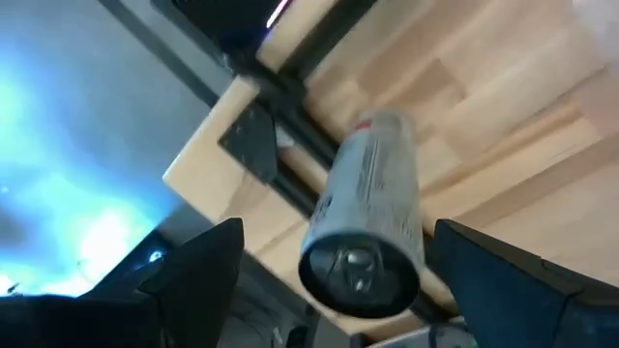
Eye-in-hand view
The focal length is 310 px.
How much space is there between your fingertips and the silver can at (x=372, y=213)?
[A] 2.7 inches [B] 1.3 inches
[B]
